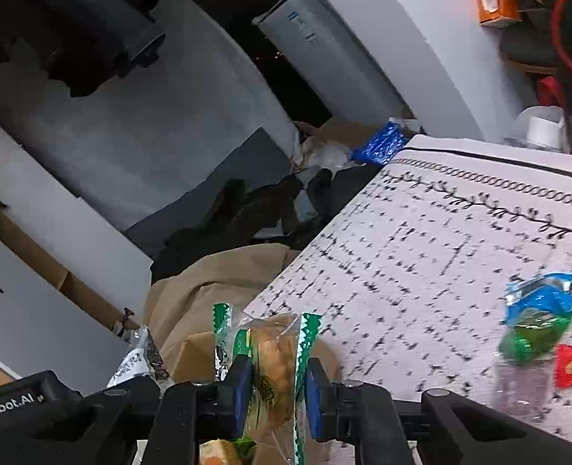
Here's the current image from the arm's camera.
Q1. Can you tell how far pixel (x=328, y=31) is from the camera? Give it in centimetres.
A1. 118 cm.

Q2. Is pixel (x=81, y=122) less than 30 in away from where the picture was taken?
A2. No.

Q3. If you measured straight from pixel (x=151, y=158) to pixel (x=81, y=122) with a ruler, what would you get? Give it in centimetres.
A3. 39 cm.

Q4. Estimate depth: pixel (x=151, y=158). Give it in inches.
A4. 71 in.

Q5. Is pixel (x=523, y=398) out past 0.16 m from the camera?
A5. Yes.

